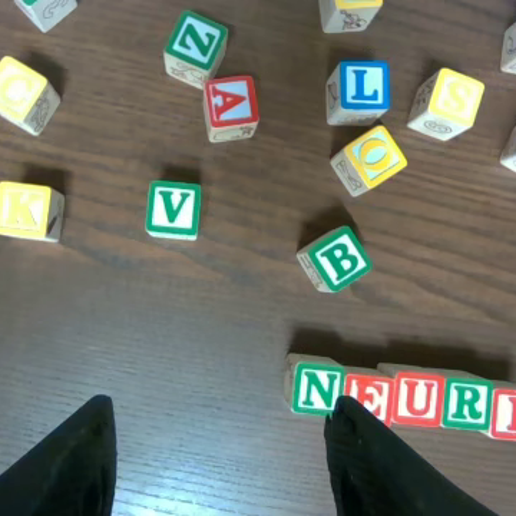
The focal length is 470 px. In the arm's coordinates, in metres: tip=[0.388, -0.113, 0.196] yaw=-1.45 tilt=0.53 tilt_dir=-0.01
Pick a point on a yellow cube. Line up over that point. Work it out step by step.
Yellow cube: at (366, 164)
Going straight down, the gripper lands at: (190, 333)
Gap right in the image ≈ 0.102 m
Gap up in the image ≈ 0.103 m
Image right, in the arm's axes = (cos(yaw), sin(yaw)) = (cos(-1.45), sin(-1.45)) = (0.121, -0.993)
Image up, in the arm's axes = (-sin(yaw), cos(yaw)) = (0.993, 0.121)
Move = gap right · image right + gap up · image up = 0.102 · (0.121, -0.993) + 0.103 · (0.993, 0.121) = (0.115, -0.089) m
New position = tip + move = (0.388, -0.113) + (0.115, -0.089) = (0.503, -0.202) m
Distance to move = √(0.115² + (-0.089)²) = 0.145 m
Lined up before moving (within 0.02 m)? 0.145 ≥ 0.02, so no
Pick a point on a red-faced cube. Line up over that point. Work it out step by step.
Red-faced cube: at (232, 109)
Going straight down, the gripper lands at: (190, 333)
Gap right in the image ≈ 0.022 m
Gap up in the image ≈ 0.133 m
Image right, in the arm's axes = (cos(yaw), sin(yaw)) = (cos(-1.45), sin(-1.45)) = (0.121, -0.993)
Image up, in the arm's axes = (-sin(yaw), cos(yaw)) = (0.993, 0.121)
Move = gap right · image right + gap up · image up = 0.022 · (0.121, -0.993) + 0.133 · (0.993, 0.121) = (0.135, -0.006) m
New position = tip + move = (0.388, -0.113) + (0.135, -0.006) = (0.523, -0.119) m
Distance to move = √(0.135² + (-0.006)²) = 0.135 m
Lined up before moving (within 0.02 m)? 0.135 ≥ 0.02, so no
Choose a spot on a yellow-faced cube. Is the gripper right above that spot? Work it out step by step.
Yellow-faced cube: at (449, 98)
Going straight down, the gripper lands at: (190, 333)
Gap right in the image ≈ 0.155 m
Gap up in the image ≈ 0.145 m
Image right, in the arm's axes = (cos(yaw), sin(yaw)) = (cos(-1.45), sin(-1.45)) = (0.121, -0.993)
Image up, in the arm's axes = (-sin(yaw), cos(yaw)) = (0.993, 0.121)
Move = gap right · image right + gap up · image up = 0.155 · (0.121, -0.993) + 0.145 · (0.993, 0.121) = (0.163, -0.136) m
New position = tip + move = (0.388, -0.113) + (0.163, -0.136) = (0.551, -0.249) m
Distance to move = √(0.163² + (-0.136)²) = 0.212 m
Lined up (within 0.02 m)? 0.212 ≥ 0.02, so no
